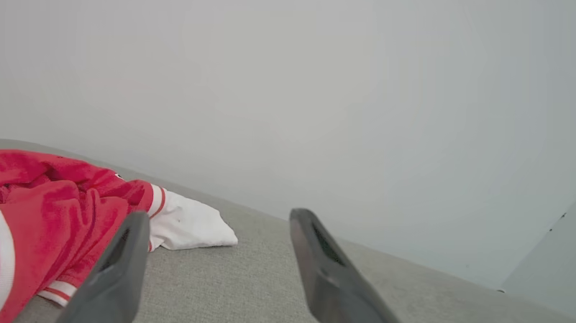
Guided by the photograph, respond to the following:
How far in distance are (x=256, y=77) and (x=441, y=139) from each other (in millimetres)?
351

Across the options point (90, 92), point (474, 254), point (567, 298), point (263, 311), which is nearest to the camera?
point (263, 311)

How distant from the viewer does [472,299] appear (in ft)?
1.61

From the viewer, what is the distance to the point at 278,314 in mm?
313

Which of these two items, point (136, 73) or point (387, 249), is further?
point (387, 249)

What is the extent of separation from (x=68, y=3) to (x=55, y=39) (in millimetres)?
59

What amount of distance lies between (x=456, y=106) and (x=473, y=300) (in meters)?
0.33

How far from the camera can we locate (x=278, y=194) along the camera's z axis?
0.67m

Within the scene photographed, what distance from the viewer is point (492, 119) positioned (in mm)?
684

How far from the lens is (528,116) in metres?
0.69

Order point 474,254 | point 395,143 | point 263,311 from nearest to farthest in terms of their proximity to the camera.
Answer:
point 263,311, point 395,143, point 474,254

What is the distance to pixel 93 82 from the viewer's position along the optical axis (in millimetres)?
534

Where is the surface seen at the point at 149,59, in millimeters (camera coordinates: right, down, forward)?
(-219, -165, 536)

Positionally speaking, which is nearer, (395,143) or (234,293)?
(234,293)

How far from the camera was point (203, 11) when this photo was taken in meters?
0.52

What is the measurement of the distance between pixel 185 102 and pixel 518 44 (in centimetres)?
55.4

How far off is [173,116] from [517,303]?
584mm

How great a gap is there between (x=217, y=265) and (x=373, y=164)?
0.42 meters

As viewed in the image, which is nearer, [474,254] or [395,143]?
[395,143]

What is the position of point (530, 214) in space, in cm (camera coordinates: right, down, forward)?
(48.1, 10.8, 78.5)

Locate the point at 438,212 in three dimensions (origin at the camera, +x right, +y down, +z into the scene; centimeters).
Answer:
(28.9, 9.9, 74.6)

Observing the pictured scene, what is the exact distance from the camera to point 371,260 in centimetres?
47.4

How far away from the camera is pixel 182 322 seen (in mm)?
262
